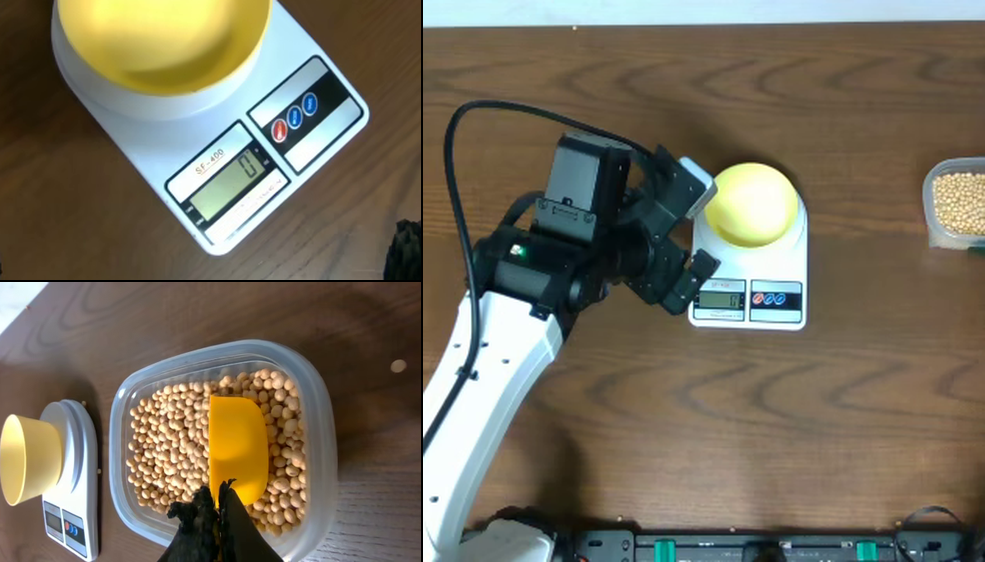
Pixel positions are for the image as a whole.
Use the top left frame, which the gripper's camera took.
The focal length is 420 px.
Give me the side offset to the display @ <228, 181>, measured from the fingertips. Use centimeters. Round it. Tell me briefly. 2 centimetres right, approximately.
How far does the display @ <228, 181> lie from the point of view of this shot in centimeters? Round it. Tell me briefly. 27 centimetres from the camera.
